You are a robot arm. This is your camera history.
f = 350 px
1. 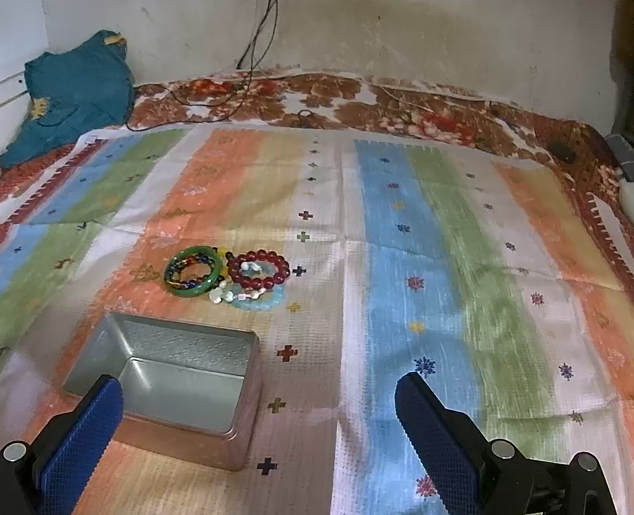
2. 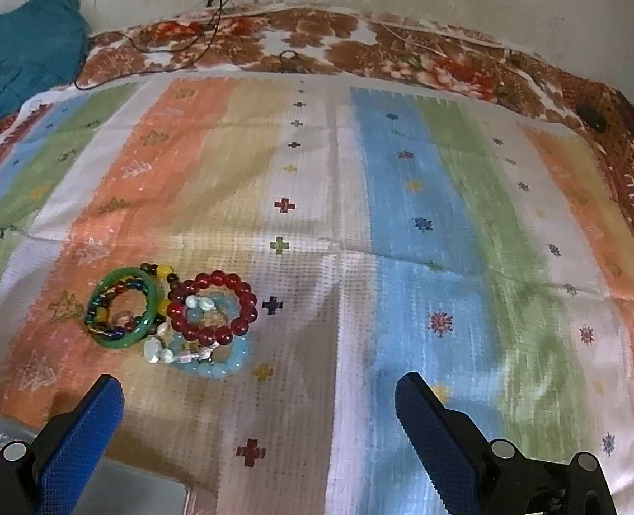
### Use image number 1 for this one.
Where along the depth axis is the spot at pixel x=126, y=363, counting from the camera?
Around 11 in.

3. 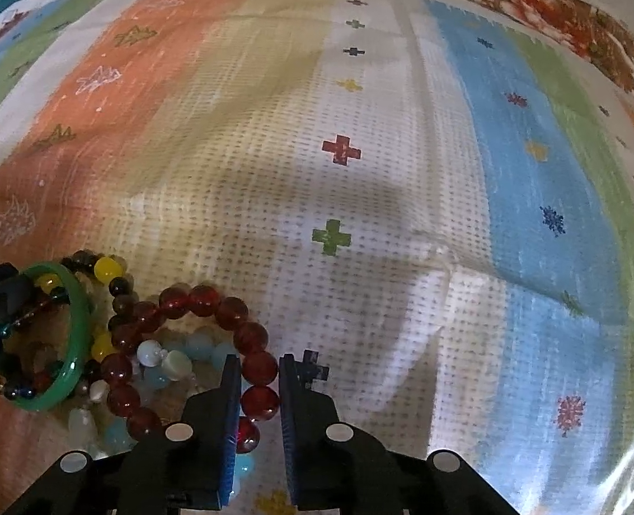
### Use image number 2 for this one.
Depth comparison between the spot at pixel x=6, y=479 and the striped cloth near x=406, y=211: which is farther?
Looks like the striped cloth near x=406, y=211.

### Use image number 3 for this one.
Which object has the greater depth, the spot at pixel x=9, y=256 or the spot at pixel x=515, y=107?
The spot at pixel x=515, y=107, it's more distant.

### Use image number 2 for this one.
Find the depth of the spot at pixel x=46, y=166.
I'd say 15 in.

